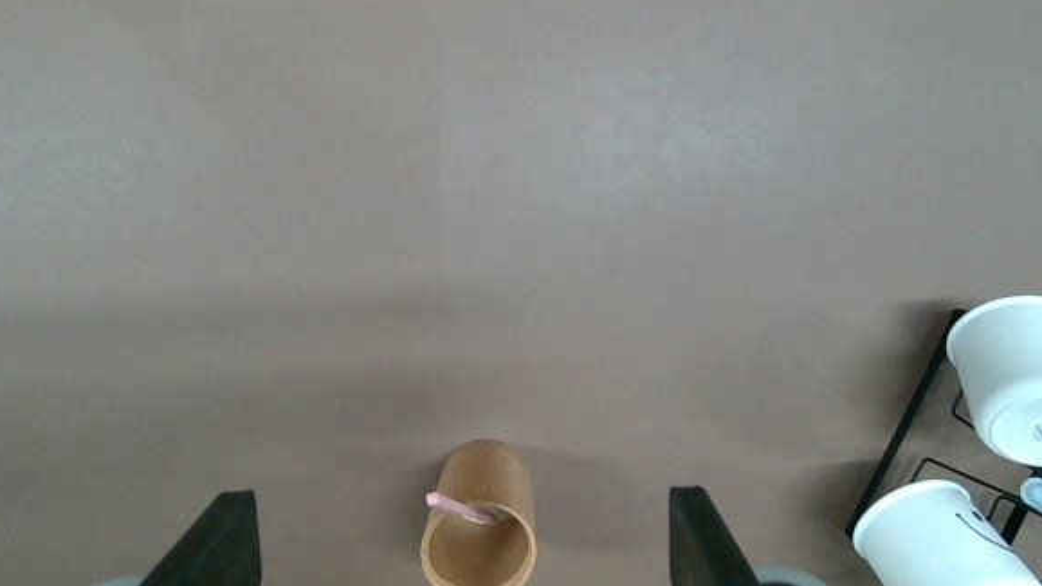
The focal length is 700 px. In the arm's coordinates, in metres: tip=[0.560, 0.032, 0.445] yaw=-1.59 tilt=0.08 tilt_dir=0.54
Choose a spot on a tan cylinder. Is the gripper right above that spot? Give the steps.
Tan cylinder: pixel (478, 565)
Where the gripper would land: (517, 286)
Error right in the image ≈ -0.030 m
Error up in the image ≈ -0.214 m
Image right, in the arm's axes = (cos(yaw), sin(yaw)) = (cos(-1.59), sin(-1.59)) = (-0.019, -1.000)
Image up, in the arm's axes = (-sin(yaw), cos(yaw)) = (1.000, -0.019)
Move = error right × image right + error up × image up = -0.030 × (-0.019, -1.000) + (-0.214) × (1.000, -0.019) = (-0.213, 0.034) m
New position = tip + move = (0.560, 0.032) + (-0.213, 0.034) = (0.347, 0.066) m
Distance to move = √((-0.213)² + 0.034²) = 0.216 m
Lined up (within 0.02 m)? 0.216 ≥ 0.02, so no
